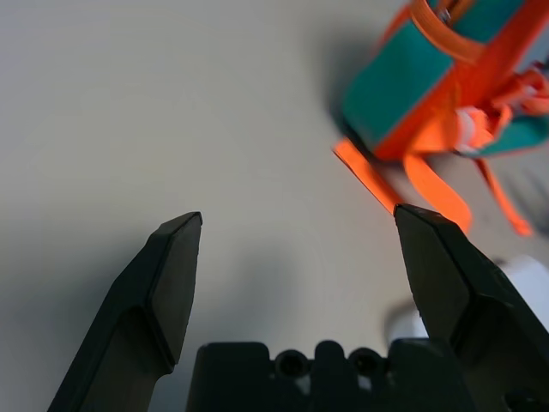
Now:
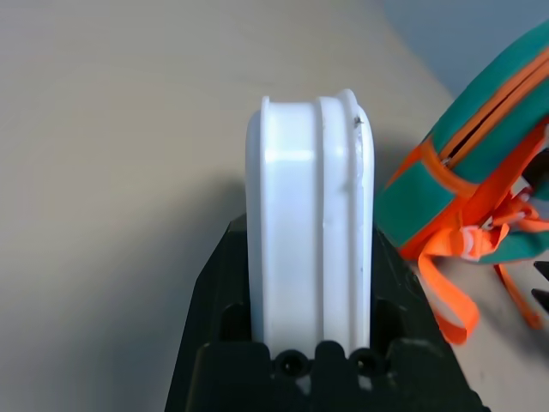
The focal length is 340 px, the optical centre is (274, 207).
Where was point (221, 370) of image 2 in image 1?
on the gripper
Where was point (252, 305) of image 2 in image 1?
moved
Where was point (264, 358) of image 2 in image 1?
on the gripper
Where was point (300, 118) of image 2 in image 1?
moved
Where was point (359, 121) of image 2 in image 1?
moved
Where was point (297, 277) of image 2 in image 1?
out of view
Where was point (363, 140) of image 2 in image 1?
moved
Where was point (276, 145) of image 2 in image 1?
out of view
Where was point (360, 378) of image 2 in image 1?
on the gripper
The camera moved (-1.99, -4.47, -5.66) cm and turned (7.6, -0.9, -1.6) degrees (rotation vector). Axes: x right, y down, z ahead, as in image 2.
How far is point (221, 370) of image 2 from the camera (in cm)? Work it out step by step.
In image 1: it moves with the camera, so can't triangulate
Estimated depth ≈ 6.4 cm
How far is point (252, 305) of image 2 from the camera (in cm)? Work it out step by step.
In image 1: it moved, so can't triangulate
Estimated depth ≈ 8.2 cm
